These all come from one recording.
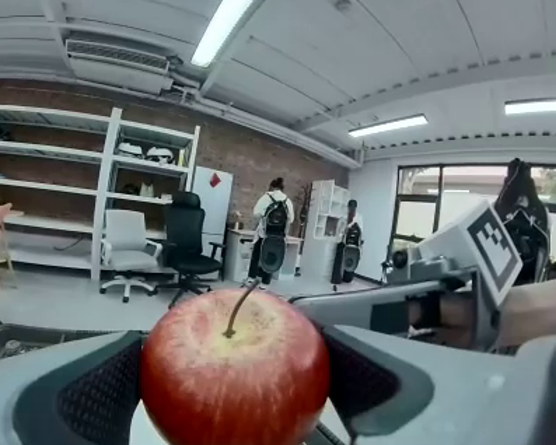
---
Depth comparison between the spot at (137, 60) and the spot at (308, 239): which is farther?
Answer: the spot at (308, 239)
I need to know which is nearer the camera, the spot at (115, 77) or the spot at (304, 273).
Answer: the spot at (115, 77)
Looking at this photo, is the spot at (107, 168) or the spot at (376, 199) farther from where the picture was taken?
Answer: the spot at (376, 199)
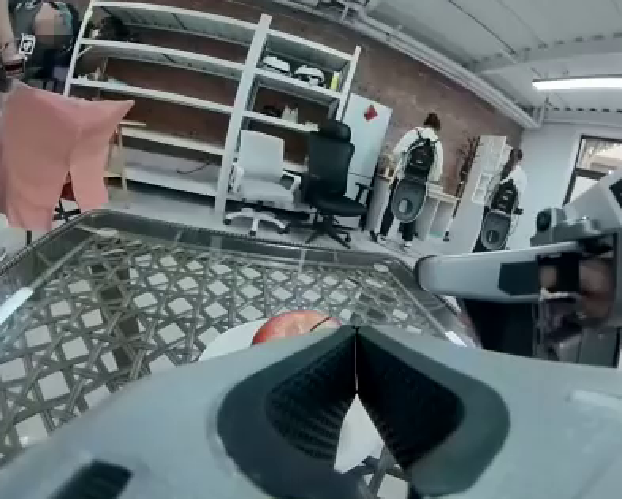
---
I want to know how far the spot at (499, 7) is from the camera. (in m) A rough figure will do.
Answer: 1.2 m
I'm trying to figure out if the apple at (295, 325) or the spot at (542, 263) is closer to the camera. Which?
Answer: the spot at (542, 263)
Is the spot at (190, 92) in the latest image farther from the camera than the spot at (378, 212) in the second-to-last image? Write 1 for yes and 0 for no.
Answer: 0
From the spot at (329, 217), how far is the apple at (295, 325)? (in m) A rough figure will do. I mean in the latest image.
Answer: 2.1 m
